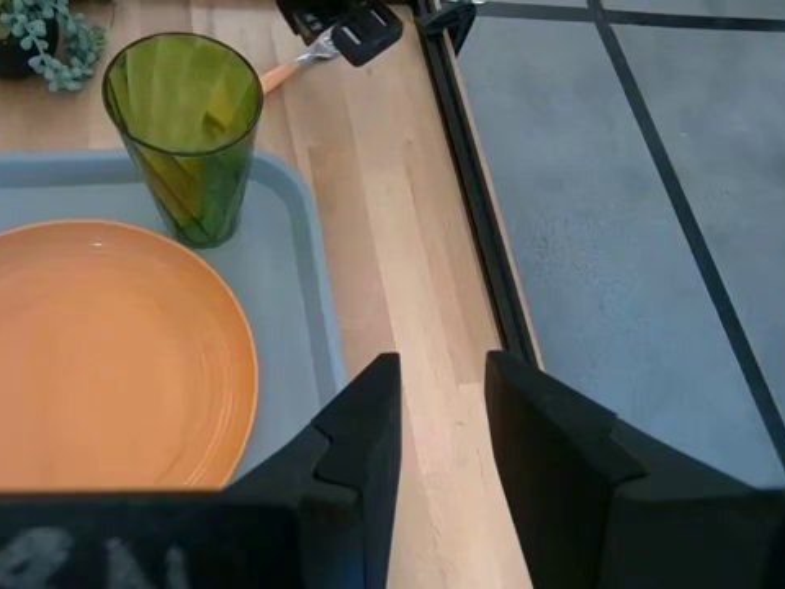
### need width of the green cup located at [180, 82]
~8.9 cm

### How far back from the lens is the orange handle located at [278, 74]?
~52.6 cm

